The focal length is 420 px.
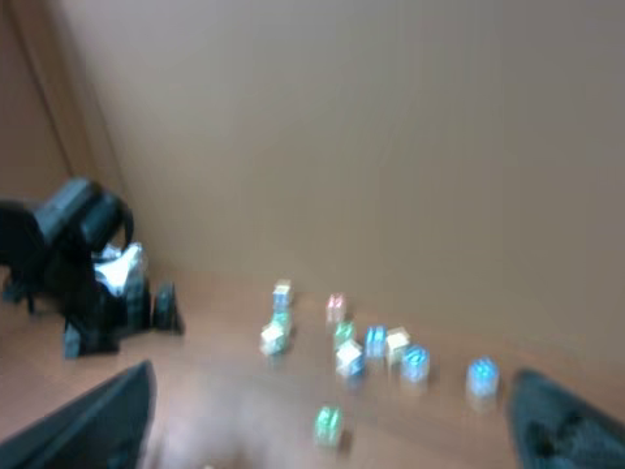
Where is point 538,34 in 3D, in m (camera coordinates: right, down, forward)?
(0.255, -0.225, 0.460)

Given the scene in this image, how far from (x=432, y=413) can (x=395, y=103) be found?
42.9cm

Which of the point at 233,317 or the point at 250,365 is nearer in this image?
the point at 250,365

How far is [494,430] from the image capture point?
520mm

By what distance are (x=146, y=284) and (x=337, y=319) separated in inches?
14.55

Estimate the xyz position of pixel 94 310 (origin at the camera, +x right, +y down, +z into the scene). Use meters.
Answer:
(-0.231, 0.081, 0.459)

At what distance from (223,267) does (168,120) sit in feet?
1.11

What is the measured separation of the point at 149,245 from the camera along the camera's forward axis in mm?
1115

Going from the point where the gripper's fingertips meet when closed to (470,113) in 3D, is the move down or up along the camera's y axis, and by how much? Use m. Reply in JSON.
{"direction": "up", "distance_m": 0.192}

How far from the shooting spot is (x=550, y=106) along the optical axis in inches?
19.10

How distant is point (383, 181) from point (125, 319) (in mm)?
406

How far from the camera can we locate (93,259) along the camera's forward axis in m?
0.47

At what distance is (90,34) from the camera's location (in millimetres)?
879

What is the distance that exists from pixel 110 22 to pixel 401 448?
0.90 m

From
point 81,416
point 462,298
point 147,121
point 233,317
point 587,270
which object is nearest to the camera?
point 81,416

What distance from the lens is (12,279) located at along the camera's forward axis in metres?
0.41

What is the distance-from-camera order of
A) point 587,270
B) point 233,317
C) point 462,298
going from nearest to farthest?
point 587,270, point 462,298, point 233,317

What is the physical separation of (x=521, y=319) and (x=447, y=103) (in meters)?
0.34

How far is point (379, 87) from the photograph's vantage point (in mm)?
593

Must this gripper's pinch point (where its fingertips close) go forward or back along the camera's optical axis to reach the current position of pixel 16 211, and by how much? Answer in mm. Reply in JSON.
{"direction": "forward", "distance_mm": 286}

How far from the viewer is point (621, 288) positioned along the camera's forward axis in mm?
529

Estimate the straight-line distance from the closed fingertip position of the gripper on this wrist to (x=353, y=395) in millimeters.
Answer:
555

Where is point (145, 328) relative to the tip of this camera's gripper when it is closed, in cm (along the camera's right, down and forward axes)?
(-19.4, 7.3, 39.6)

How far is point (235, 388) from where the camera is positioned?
657 mm

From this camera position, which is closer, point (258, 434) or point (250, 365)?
point (258, 434)

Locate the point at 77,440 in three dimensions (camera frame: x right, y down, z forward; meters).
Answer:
(-0.038, 0.033, 0.070)

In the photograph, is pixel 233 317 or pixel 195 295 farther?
pixel 195 295
